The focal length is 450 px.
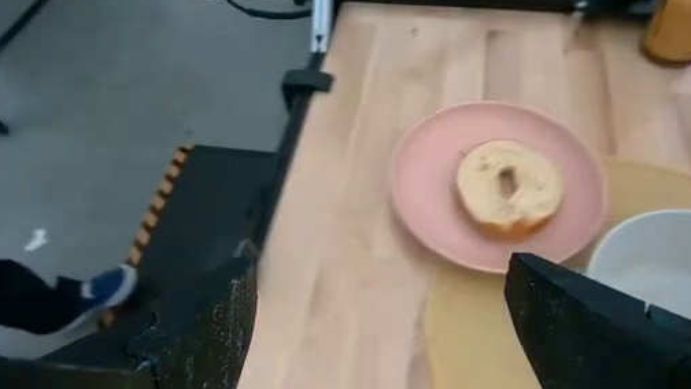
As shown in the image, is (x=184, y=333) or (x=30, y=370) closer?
(x=30, y=370)

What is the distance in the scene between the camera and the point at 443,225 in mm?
426

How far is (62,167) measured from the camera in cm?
159.3

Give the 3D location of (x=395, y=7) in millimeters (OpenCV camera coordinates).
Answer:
(69, -258, 609)

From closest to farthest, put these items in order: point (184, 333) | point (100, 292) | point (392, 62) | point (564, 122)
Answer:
point (184, 333)
point (564, 122)
point (392, 62)
point (100, 292)

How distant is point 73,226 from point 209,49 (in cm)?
89.8

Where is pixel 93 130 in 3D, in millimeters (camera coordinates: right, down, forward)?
(-960, -244, 1681)

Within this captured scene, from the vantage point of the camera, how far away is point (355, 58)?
1.843ft

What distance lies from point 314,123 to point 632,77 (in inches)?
14.59

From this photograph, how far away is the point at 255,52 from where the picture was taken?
6.052 ft

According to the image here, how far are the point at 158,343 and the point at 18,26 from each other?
8.748 ft

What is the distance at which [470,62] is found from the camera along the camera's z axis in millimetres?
540

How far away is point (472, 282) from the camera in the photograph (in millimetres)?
394

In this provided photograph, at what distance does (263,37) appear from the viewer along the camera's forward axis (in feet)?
6.210

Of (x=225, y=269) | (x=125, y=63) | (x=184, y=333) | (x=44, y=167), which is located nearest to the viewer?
(x=184, y=333)

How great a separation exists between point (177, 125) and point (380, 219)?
1422 mm

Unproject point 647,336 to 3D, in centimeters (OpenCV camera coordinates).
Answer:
(4.4, 2.0, 6.4)

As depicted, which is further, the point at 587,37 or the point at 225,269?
the point at 587,37

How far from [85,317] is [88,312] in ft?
0.061

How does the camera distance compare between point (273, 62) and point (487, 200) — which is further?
point (273, 62)

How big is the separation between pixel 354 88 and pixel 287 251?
222 millimetres

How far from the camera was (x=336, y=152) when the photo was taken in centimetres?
48.5

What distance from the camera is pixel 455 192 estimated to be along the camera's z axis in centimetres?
44.4
